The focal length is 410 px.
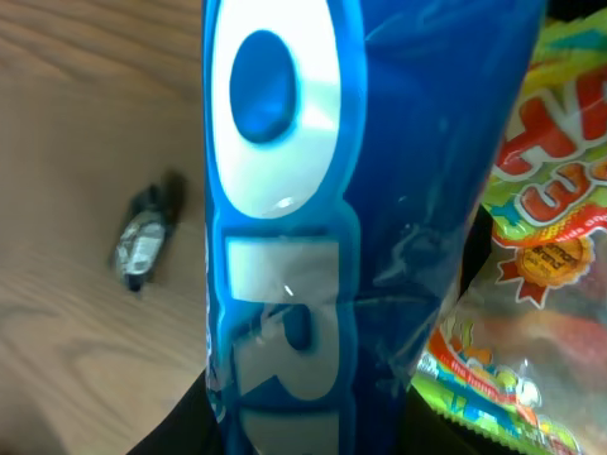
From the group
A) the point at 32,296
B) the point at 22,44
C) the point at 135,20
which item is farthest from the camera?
the point at 32,296

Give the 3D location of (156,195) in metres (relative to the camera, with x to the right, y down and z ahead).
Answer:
(-0.088, -0.019, 0.243)

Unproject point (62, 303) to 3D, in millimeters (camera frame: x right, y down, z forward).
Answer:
(-188, 60, 316)

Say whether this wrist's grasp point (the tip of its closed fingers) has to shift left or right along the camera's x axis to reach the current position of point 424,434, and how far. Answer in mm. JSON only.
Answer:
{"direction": "right", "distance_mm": 18}

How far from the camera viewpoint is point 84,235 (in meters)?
0.294

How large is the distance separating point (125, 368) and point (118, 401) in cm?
3.3

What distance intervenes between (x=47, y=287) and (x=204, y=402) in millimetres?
316

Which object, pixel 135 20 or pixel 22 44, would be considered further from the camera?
pixel 22 44

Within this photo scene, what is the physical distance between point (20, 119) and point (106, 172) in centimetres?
8.6

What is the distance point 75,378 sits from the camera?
0.329 metres

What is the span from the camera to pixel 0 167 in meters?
0.311

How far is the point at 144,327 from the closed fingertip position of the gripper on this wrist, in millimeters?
229

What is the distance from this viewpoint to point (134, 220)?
0.242m

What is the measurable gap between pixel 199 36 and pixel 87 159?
0.119 metres

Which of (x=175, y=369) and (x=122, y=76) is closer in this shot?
(x=122, y=76)

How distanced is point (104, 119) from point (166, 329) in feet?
0.483

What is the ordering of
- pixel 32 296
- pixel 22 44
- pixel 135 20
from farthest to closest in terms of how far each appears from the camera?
pixel 32 296 > pixel 22 44 > pixel 135 20

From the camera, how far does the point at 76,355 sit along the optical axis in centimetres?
32.3

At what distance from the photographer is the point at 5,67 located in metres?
0.289

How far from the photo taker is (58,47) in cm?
26.9

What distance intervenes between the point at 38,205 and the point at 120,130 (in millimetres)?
102

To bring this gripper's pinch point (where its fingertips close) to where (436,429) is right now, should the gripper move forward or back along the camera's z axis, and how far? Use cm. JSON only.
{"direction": "back", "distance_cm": 3.7}

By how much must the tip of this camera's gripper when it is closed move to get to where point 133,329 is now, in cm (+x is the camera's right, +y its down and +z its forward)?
(-12.2, 3.9, 20.0)

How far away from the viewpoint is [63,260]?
30.7cm

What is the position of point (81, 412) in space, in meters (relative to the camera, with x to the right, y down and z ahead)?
(-0.184, 0.153, 0.335)

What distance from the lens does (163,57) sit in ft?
0.794

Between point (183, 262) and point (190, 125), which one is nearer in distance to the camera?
point (190, 125)
